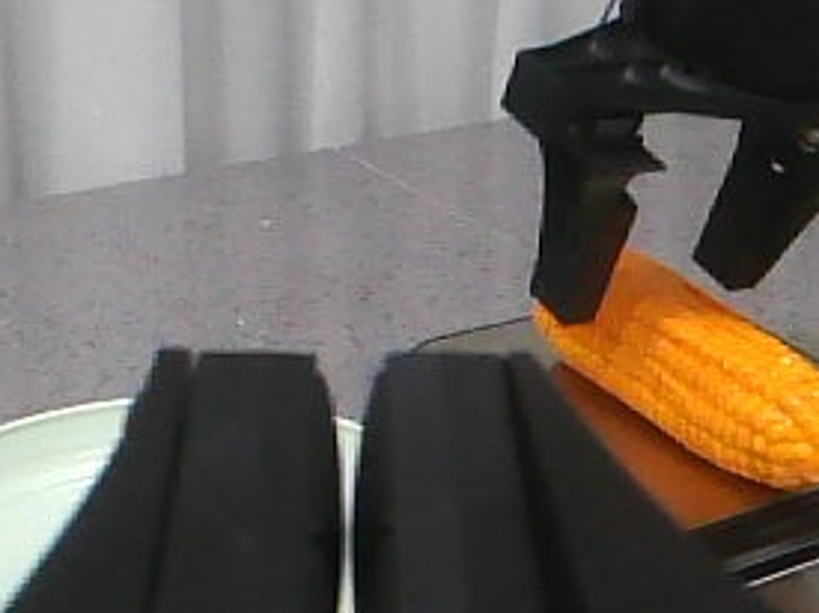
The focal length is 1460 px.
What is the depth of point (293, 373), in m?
0.11
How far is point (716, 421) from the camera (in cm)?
43.3
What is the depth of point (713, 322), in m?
0.46
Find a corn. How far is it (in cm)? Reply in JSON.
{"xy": [662, 346], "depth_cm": 45.7}
